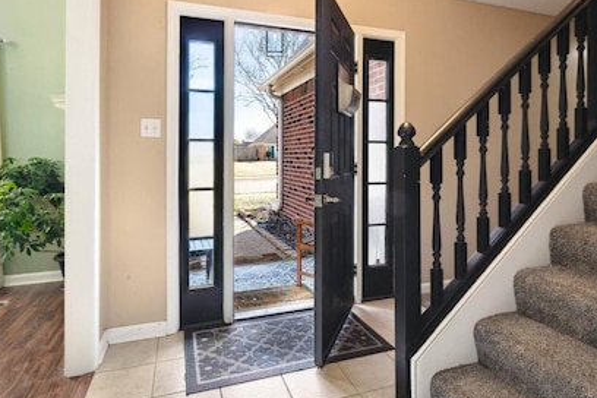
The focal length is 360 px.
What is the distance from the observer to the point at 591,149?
6.16 ft

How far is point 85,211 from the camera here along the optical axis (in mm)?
1941

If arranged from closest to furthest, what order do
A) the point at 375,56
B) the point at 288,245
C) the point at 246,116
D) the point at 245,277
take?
the point at 375,56, the point at 245,277, the point at 288,245, the point at 246,116

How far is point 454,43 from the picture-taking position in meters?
2.98

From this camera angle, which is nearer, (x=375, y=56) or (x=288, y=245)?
(x=375, y=56)

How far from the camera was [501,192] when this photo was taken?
5.88 ft

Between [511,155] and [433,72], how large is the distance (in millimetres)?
1122

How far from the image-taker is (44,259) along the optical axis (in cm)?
345

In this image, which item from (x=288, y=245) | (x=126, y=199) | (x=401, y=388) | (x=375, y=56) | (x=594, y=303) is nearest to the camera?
(x=594, y=303)

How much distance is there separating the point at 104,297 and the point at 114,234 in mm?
380

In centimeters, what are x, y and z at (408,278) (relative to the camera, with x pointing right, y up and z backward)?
(49, -34, -162)

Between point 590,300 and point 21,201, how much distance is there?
137 inches

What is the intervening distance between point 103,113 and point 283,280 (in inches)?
86.6

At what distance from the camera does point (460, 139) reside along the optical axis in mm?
1694

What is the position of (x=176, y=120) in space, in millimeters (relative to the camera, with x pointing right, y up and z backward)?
(-804, 527, -2332)

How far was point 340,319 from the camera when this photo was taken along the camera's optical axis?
241 centimetres

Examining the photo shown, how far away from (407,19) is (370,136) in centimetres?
103

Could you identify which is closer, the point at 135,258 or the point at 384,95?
the point at 135,258

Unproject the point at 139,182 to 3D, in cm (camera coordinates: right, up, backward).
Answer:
(-103, 12, -234)

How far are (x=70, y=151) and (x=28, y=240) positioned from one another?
141 centimetres

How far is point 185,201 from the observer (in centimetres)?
246

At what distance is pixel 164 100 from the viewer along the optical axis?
2.31 metres

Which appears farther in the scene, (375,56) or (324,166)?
(375,56)
